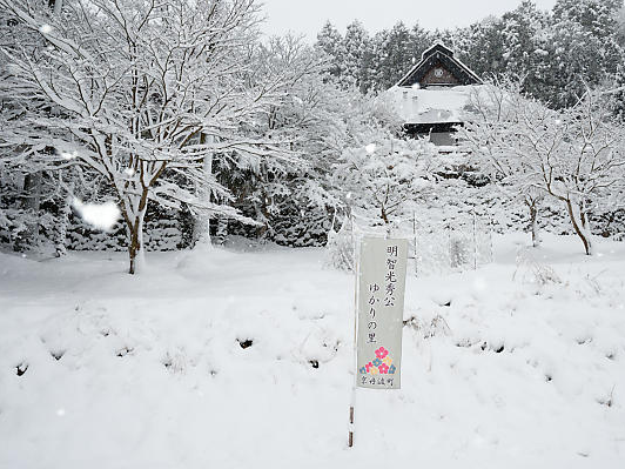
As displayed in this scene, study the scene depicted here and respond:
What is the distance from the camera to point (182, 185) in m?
16.4

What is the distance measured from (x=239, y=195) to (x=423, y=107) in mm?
14525

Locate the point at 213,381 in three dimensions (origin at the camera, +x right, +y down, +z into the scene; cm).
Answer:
(-118, 179, 585)

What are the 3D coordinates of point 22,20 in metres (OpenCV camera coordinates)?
(-5.29, -3.98, 9.06)

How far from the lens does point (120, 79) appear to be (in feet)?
29.3

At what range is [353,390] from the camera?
497 cm

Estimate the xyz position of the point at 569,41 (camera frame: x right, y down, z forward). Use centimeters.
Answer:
(2034, -1531, 3291)

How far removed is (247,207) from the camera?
17.0m

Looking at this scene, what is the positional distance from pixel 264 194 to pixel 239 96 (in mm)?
7432

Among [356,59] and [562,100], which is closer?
[562,100]

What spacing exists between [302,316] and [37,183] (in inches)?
427

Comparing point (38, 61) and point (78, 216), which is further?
point (78, 216)

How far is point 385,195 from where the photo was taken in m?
17.0

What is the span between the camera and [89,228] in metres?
16.3

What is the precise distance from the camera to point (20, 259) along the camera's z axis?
12.0 metres

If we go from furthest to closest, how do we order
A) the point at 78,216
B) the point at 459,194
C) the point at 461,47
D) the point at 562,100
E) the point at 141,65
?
the point at 461,47, the point at 562,100, the point at 459,194, the point at 78,216, the point at 141,65

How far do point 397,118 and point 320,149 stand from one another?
238 inches

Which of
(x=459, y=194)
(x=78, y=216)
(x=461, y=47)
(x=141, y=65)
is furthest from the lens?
(x=461, y=47)

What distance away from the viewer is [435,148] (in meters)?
17.6

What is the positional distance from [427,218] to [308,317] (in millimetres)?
12331

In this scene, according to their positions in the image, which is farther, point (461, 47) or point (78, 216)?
point (461, 47)

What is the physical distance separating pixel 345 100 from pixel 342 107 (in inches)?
20.3

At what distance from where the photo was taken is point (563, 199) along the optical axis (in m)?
11.4
